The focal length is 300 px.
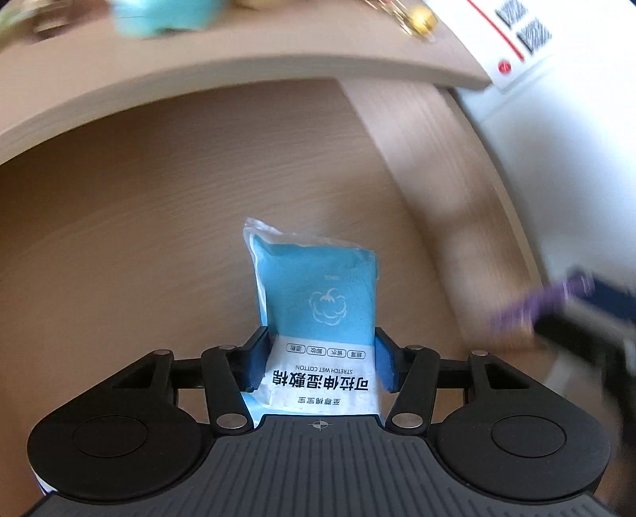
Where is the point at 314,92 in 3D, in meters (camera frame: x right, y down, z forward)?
(-0.004, -0.154, 0.246)

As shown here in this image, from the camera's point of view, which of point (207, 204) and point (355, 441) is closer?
point (355, 441)

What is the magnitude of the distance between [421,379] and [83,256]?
192 millimetres

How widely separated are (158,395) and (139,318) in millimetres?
109

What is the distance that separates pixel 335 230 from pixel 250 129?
102 millimetres

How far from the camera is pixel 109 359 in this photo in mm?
135

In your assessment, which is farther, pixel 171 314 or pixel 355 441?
pixel 171 314

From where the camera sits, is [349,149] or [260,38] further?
[349,149]

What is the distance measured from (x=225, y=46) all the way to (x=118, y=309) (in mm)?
162

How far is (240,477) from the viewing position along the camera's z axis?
0.042 meters

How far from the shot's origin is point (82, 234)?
146 mm

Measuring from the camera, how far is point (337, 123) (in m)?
0.247

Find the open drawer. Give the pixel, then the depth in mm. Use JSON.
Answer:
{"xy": [159, 238], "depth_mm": 168}

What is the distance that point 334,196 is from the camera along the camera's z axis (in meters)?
0.227

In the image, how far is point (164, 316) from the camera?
0.520 feet

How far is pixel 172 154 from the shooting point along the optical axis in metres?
0.182

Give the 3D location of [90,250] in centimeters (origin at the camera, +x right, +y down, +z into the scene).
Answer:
(-14.2, -0.4, 14.6)

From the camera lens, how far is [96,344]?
135 millimetres
